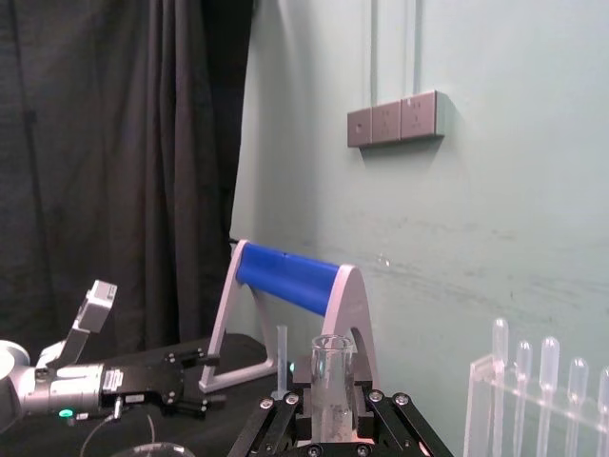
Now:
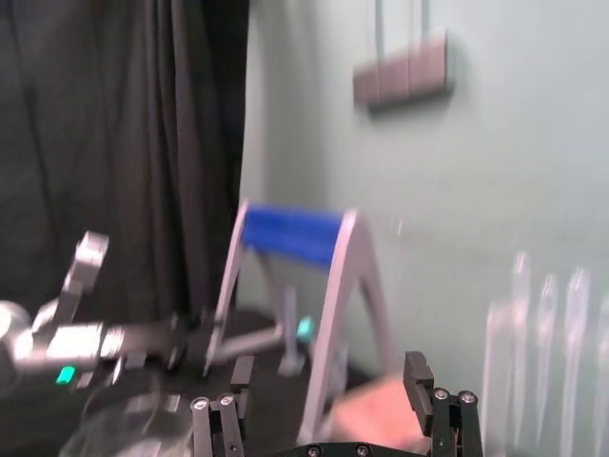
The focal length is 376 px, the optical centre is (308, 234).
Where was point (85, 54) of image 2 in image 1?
[86, 79]
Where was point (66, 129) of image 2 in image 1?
[63, 150]
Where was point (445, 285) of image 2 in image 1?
[430, 321]
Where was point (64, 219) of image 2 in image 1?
[55, 239]
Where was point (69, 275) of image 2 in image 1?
[79, 320]
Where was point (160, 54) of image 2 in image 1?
[161, 85]
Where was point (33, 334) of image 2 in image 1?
[36, 373]
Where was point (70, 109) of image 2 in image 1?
[69, 131]
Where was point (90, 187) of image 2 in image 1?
[84, 208]
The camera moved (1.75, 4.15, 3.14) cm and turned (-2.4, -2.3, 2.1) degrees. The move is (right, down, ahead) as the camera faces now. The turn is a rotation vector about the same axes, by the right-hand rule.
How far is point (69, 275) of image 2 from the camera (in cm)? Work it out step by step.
Same point in image 1: (79, 320)
Lens distortion: small
Without the rotation = (79, 320) rotated by (2.4, 2.3, -2.1) degrees = (104, 310)
Shift in x = 104 - 69 = 35 px
Pixels from centre = 104 - 308 = -204 px
Depth = (focal length * move right - pixels from centre * move ahead) / shift = (376 * 1.75 - (-204) * 3.14) / 35 = (658 - (-640.56)) / 35 = 1298.56 / 35 = 37.1 cm
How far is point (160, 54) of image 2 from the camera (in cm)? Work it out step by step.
Same point in image 1: (161, 85)
Lens distortion: small
Without the rotation = (161, 85) rotated by (2.4, 2.3, -2.1) degrees = (170, 74)
Shift in y = 74 - 54 = 20 px
Pixels from centre = 74 - 234 = -160 px
Depth = (focal length * move down - pixels from centre * move ahead) / shift = (376 * 4.15 - (-160) * 3.14) / 20 = (1560.4 - (-502.4)) / 20 = 2062.8 / 20 = 103.1 cm
